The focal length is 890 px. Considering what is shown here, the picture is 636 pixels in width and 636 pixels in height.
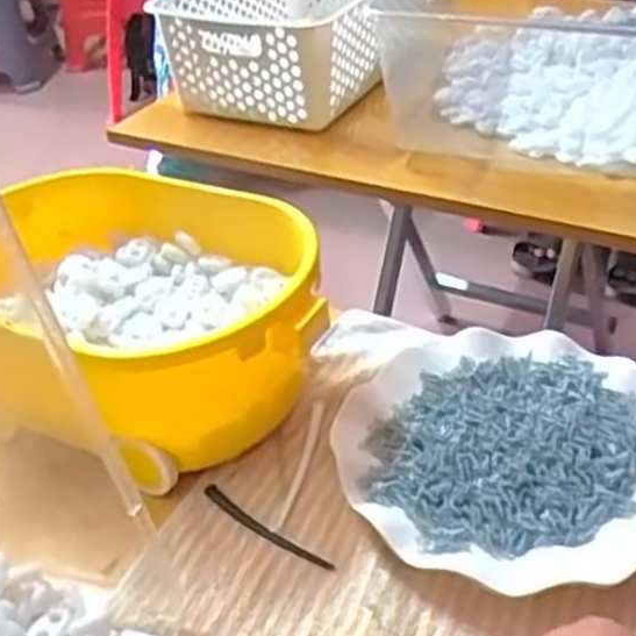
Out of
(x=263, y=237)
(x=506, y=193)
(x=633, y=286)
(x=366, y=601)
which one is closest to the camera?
(x=366, y=601)

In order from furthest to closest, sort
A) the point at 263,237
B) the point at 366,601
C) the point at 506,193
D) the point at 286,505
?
the point at 506,193
the point at 263,237
the point at 286,505
the point at 366,601

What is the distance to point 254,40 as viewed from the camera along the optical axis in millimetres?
817

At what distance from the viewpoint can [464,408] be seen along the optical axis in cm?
50.2

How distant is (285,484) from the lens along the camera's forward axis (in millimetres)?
503

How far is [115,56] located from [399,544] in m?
1.94

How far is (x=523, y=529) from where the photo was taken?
435 mm

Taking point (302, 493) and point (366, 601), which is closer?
point (366, 601)

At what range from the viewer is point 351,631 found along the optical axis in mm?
414

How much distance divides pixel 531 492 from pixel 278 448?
147 millimetres

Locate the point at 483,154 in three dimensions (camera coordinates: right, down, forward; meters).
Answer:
(0.151, -0.150, 0.803)

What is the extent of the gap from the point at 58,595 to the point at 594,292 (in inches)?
45.21

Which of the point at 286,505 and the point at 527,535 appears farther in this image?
the point at 286,505

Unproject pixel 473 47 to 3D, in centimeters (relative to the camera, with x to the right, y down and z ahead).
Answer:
(16.6, -28.8, 93.2)

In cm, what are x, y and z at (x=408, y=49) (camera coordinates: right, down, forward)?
(9.4, -28.0, 91.5)

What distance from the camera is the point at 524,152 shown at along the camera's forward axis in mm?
795

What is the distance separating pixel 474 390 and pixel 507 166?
33.2 cm

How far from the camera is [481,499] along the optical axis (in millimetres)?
448

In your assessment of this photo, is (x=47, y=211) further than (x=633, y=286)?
No

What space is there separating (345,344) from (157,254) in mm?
136

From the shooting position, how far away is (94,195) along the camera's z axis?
58.7cm

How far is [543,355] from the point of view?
0.53 m

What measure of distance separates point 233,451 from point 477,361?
0.15 m
